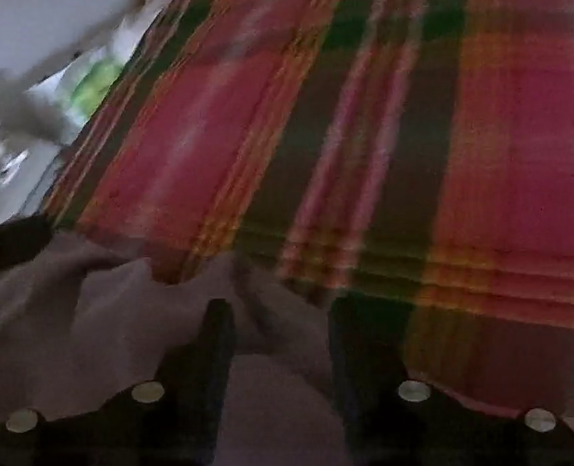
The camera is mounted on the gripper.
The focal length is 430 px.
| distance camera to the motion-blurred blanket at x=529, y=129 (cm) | 18.3 |
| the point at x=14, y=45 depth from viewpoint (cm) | 100.2 |
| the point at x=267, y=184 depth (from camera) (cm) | 25.0 |
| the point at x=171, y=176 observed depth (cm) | 30.0 |
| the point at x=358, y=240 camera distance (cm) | 20.3 |
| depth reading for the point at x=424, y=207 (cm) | 19.4 |
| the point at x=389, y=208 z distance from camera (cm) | 20.3 |
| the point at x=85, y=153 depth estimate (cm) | 39.2 |
